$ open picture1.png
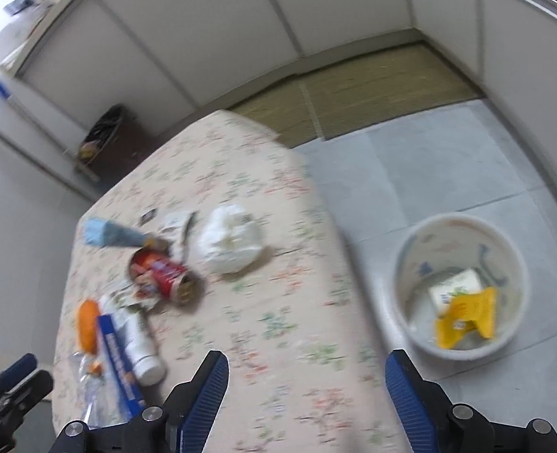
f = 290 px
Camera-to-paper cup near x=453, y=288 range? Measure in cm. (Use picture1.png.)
Depth: 39 centimeters.
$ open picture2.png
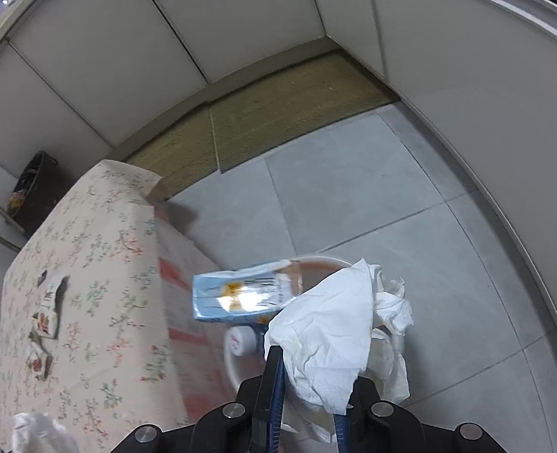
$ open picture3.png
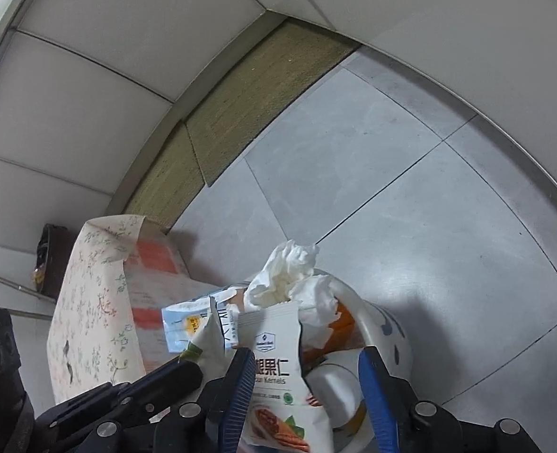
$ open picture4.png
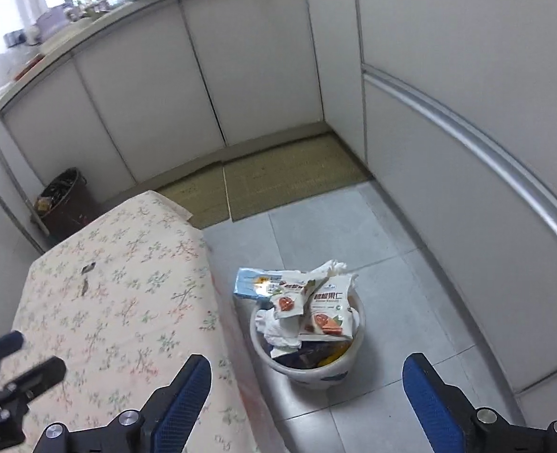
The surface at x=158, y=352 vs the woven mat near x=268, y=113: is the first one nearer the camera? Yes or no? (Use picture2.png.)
yes
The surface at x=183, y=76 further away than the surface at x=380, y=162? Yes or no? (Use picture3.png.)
yes
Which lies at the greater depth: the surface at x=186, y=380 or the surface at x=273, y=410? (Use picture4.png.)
The surface at x=273, y=410, it's more distant.
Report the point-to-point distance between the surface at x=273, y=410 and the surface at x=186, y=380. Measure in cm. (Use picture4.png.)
It's about 52 centimeters.
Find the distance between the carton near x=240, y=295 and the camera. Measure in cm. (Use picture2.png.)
29 centimeters or so.
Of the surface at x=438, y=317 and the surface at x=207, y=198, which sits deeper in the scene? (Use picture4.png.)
The more distant is the surface at x=207, y=198.
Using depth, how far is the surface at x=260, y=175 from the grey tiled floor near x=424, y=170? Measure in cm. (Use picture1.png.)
About 39 centimeters apart.
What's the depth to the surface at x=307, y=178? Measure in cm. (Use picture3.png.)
Estimated at 50 centimeters.
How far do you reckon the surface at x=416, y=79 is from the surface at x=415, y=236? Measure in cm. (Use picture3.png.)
Approximately 29 centimeters.
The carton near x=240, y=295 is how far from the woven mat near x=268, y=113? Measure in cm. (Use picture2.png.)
Roughly 63 centimeters.
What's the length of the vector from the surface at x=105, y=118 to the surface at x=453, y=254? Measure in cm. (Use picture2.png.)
103 centimeters
